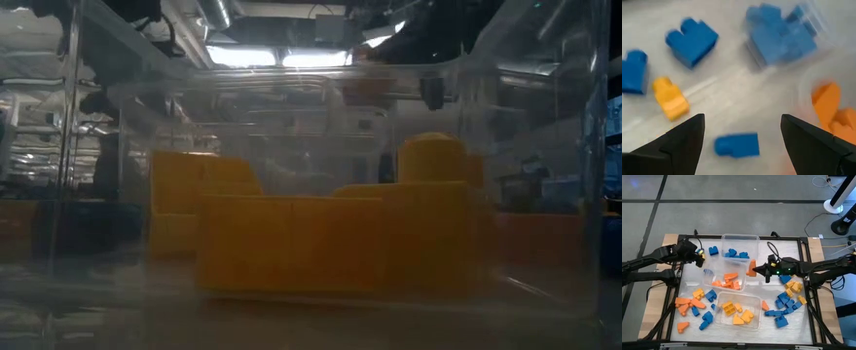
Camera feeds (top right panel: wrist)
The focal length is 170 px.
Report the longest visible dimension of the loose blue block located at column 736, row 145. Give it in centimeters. It comes to about 6.2 cm.
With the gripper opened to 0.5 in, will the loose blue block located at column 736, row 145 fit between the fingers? No
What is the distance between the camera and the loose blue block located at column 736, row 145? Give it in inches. That's 8.8 in.
